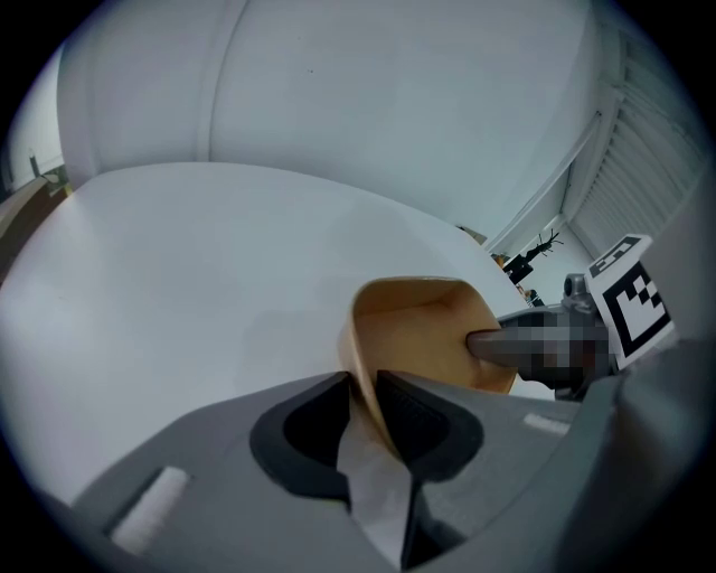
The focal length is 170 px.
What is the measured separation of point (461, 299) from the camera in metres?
0.161

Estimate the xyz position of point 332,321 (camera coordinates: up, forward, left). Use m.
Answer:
(-0.028, 0.141, 0.023)

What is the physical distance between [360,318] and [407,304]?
0.046 metres

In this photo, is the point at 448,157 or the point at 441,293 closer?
the point at 441,293

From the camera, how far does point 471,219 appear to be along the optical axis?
0.820 meters

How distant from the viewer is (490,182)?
0.615 m

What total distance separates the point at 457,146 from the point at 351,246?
568 millimetres

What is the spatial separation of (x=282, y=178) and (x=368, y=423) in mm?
358

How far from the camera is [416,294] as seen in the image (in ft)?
0.482

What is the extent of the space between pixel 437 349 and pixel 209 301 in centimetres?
19.7

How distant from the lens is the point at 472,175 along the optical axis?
0.541m

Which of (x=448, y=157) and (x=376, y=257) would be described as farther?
(x=448, y=157)

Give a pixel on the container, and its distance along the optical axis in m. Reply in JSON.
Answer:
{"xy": [420, 341], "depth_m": 0.144}

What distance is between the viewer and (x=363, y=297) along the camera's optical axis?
0.405ft

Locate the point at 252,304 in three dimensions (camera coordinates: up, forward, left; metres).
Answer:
(-0.013, 0.119, 0.085)

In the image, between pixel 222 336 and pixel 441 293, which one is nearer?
pixel 222 336

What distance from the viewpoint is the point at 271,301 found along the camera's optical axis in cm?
12.8

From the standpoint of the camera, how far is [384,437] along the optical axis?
2.96 inches
